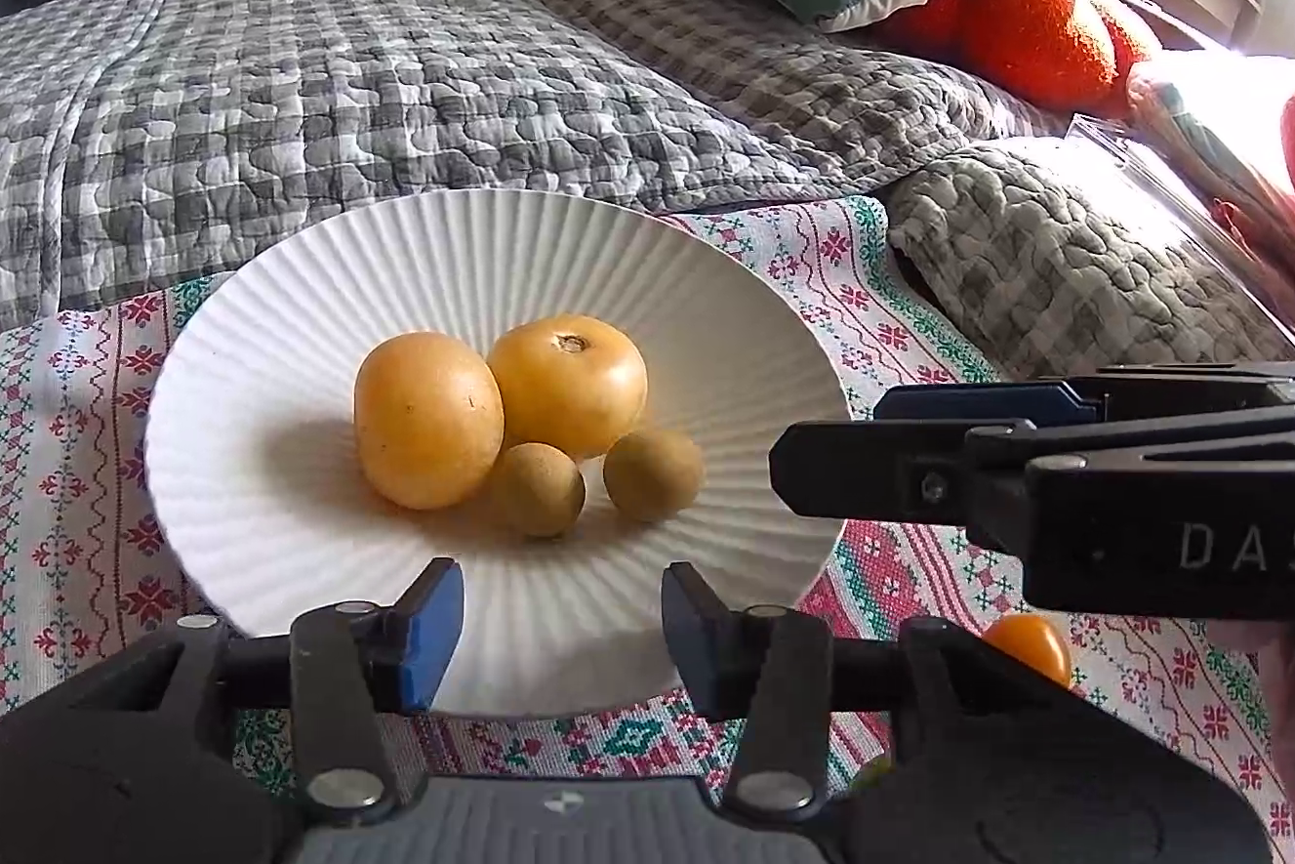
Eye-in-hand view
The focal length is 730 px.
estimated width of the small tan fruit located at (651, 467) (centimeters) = 3
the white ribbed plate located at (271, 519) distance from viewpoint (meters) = 0.18
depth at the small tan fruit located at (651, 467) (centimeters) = 19
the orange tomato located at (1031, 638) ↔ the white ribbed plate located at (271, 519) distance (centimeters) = 22
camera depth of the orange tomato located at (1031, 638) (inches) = 7
